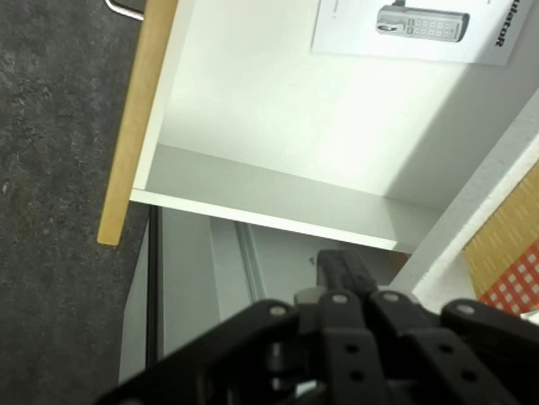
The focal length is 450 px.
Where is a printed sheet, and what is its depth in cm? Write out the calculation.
Location: (361, 44)
Opposite edges: (313, 33), (520, 33)
Apparent size = 520 − 313 = 207 px
Actual size ≈ 21.0 cm
Distance = focal length × actual size / apparent size = 450 × 21.0 / 207 = 45.7 cm
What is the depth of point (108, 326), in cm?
174.4
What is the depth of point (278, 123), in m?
0.478
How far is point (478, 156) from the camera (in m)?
0.539
